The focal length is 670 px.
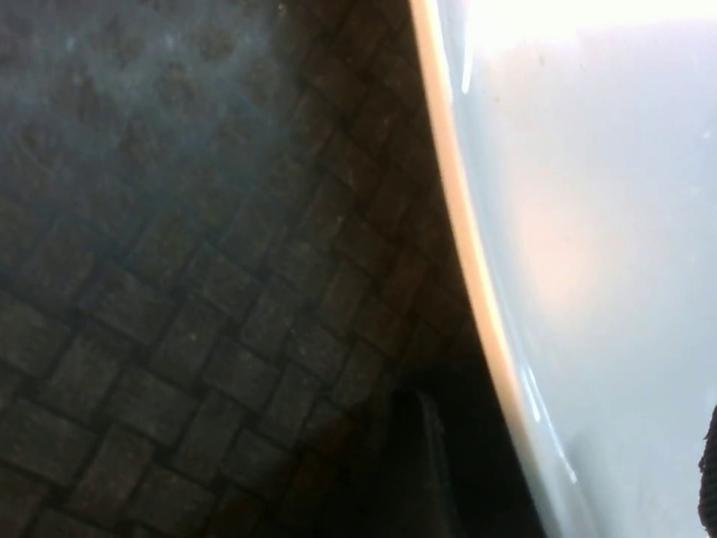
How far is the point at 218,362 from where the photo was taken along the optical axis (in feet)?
0.329

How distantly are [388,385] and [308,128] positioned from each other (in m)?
0.047

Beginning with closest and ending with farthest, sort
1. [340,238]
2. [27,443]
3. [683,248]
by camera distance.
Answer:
[27,443], [340,238], [683,248]

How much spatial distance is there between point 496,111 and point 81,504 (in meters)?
0.101

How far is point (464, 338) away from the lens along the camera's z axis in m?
0.132

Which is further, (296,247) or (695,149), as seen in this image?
(695,149)

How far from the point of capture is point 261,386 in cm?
10.5

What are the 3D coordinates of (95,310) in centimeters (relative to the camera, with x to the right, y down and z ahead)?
(-3.5, 0.6, 8.9)

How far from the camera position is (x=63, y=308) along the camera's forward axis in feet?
0.284

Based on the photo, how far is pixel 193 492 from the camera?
3.83 inches

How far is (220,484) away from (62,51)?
0.065 m

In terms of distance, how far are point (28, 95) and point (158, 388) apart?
43 mm

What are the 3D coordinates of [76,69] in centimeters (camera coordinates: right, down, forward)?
(-3.8, -2.7, 8.9)

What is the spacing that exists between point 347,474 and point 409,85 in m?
0.071

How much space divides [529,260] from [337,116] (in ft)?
0.165

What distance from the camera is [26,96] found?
0.085 meters

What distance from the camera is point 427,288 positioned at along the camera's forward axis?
0.127 meters

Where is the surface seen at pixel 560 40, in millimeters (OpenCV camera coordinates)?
(43, -49, 149)

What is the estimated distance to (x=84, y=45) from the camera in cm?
9.0

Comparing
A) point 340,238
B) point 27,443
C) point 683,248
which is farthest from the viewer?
point 683,248

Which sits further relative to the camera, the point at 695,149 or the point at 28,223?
the point at 695,149

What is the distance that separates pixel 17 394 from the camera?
8.2cm
